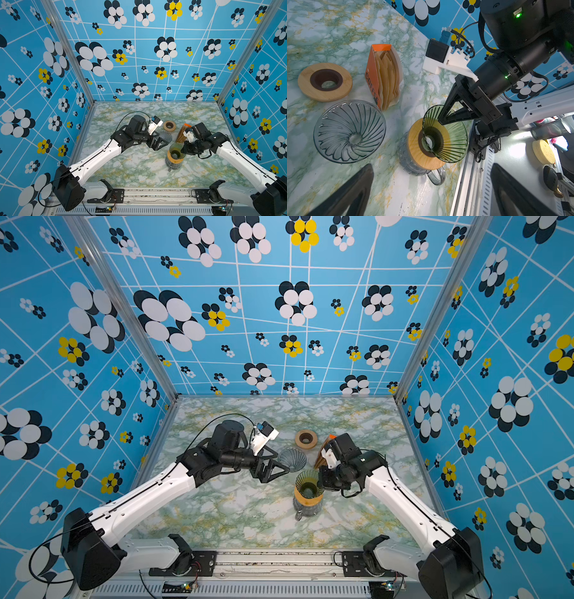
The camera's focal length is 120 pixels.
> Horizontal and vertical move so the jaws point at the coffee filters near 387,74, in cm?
10.8 centimeters left and 0.3 centimeters up, roughly.
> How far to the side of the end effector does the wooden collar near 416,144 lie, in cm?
2.6 centimeters left, roughly.
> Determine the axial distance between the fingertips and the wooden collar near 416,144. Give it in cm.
11.3 centimeters along the approach axis.
